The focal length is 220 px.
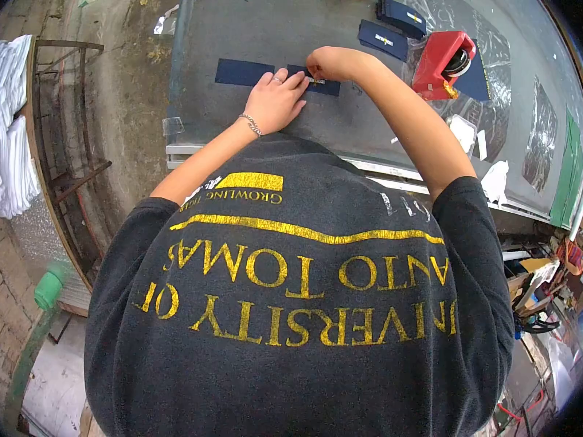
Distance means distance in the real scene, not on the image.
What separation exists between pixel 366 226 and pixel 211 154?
238 millimetres

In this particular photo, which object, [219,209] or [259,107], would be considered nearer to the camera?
[219,209]

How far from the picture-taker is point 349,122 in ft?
1.404

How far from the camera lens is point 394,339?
127mm

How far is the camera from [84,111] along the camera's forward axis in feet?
2.374

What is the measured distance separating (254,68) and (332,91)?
0.529 ft

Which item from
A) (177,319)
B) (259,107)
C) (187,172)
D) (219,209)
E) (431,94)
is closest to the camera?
(177,319)

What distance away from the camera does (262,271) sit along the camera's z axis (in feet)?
0.493

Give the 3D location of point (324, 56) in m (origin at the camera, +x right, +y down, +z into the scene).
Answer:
(0.056, -0.254, 0.281)

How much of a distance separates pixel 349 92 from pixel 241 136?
0.827ft

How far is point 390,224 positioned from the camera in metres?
0.173

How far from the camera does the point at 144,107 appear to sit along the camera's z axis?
0.954 metres

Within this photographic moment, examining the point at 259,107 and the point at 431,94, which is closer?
the point at 259,107

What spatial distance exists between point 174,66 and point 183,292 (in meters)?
0.434

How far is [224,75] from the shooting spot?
0.356 m

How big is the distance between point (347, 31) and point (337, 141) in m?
0.250

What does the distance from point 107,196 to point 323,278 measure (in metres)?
1.661

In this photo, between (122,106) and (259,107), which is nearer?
(259,107)

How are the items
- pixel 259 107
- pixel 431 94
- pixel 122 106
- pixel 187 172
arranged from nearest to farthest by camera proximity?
1. pixel 187 172
2. pixel 259 107
3. pixel 431 94
4. pixel 122 106

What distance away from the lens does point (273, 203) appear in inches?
6.90

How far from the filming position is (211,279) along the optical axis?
14.1 centimetres

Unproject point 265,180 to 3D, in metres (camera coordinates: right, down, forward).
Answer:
(-0.022, -0.033, 0.188)

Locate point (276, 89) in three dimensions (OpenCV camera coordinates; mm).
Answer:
(-22, -212, 325)
